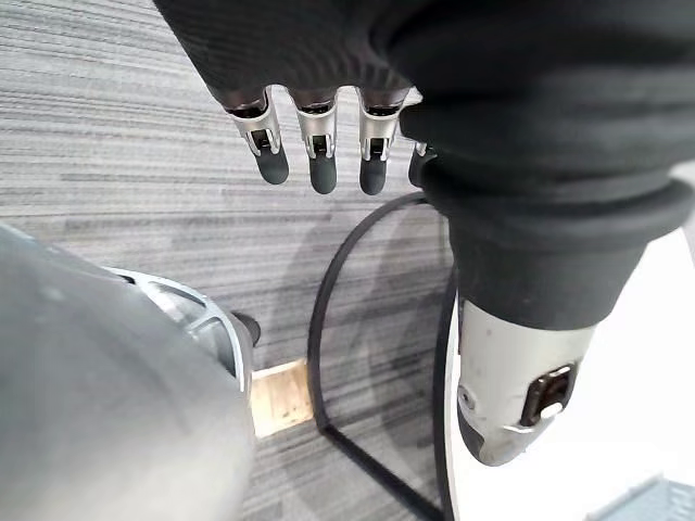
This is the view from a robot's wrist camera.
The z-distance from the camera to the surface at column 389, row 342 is 714 millimeters.
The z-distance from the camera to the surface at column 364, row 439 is 663 millimeters.
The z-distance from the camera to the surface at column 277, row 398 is 588 millimeters.
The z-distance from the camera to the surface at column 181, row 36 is 82 millimeters.
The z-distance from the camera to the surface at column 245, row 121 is 133 millimeters.
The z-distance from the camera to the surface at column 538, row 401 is 81 millimeters.
